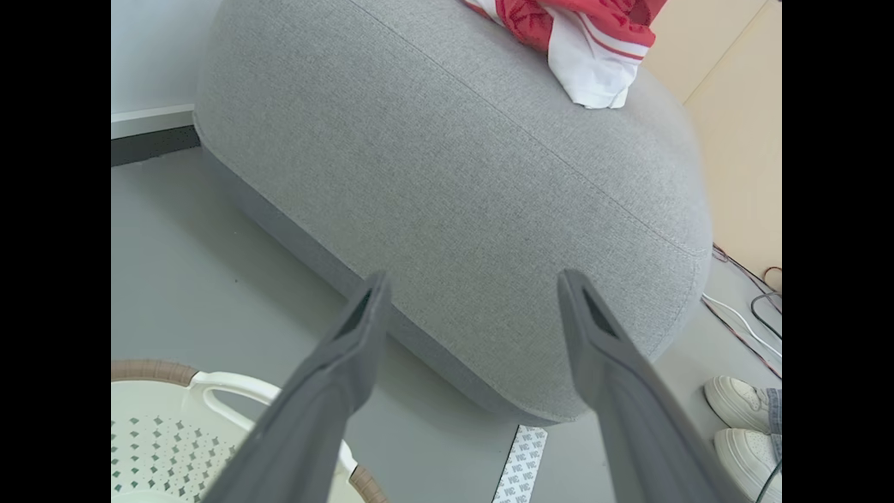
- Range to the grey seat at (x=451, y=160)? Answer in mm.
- The grey seat at (x=451, y=160) is at a depth of 351 mm.
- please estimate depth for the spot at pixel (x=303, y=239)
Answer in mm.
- Relative to the camera, the spot at pixel (x=303, y=239) sits at a depth of 461 mm.
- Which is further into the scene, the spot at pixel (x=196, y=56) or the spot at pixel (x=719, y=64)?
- From the camera's viewpoint, the farther of the spot at pixel (x=196, y=56) and the spot at pixel (x=719, y=64) is the spot at pixel (x=719, y=64).
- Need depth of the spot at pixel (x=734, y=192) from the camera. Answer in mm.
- The range from the camera to the spot at pixel (x=734, y=192) is 1282 mm.
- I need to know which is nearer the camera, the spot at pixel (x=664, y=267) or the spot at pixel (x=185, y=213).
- Of the spot at pixel (x=664, y=267) and the spot at pixel (x=185, y=213), the lower depth value goes to the spot at pixel (x=664, y=267).
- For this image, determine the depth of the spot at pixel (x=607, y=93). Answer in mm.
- The z-distance from the camera to the spot at pixel (x=607, y=93) is 385 mm.
